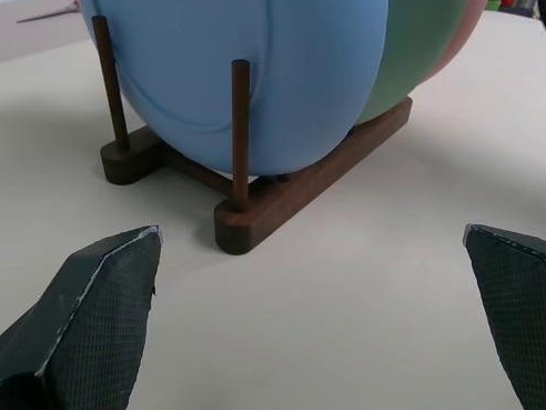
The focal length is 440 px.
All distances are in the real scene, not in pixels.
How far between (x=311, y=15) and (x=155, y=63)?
10.0 cm

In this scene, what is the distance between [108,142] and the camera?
0.310 meters

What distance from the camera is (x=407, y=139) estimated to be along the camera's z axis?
0.341 m

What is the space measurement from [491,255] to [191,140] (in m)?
0.179

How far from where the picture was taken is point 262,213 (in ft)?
0.775

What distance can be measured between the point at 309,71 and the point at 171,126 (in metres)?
0.101

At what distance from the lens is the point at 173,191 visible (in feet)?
0.893

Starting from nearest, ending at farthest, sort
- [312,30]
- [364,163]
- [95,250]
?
[95,250] < [312,30] < [364,163]

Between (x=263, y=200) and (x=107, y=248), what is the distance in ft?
0.539

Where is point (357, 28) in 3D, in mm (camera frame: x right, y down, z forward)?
(32, -67, 164)

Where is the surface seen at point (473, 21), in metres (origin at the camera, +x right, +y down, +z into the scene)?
(0.129, -0.118, 0.279)

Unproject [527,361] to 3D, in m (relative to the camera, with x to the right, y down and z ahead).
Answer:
(0.046, 0.028, 0.078)

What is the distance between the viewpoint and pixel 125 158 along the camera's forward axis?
0.887ft

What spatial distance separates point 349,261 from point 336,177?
0.251 ft

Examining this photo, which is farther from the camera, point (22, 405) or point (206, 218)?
point (206, 218)

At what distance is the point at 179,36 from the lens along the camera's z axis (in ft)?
0.670

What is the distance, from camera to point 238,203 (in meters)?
0.229

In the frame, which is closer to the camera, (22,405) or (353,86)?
(22,405)

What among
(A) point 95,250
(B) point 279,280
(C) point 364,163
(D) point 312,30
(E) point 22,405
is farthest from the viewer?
(C) point 364,163

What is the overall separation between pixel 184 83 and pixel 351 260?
0.410 ft

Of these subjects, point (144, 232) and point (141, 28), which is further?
point (141, 28)

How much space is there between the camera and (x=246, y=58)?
183 mm

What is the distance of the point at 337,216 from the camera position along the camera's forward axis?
0.262 metres
